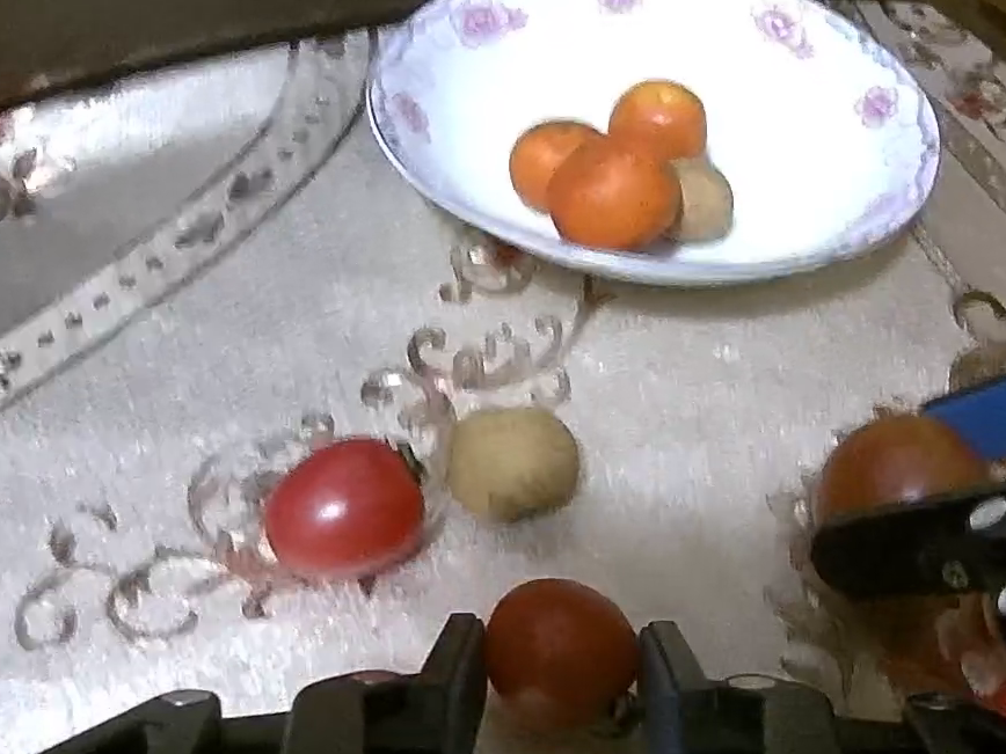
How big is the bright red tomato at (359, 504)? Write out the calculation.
Physical span ≈ 3.4 cm
Opposite edges: (270, 544), (416, 479)
Span in the image = √((416 − 270)² + (544 − 479)²) = 160 px
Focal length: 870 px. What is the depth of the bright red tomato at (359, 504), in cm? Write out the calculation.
Distance = focal length × physical span / span in the image = 870 × 3.4 / 160 = 18.5 cm
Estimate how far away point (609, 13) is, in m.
0.302
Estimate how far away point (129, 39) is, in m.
0.279
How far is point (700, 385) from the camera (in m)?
0.222
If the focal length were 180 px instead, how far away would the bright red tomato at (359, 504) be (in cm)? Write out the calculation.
Distance = focal length × physical span / span in the image = 180 × 3.4 / 160 = 3.8 cm
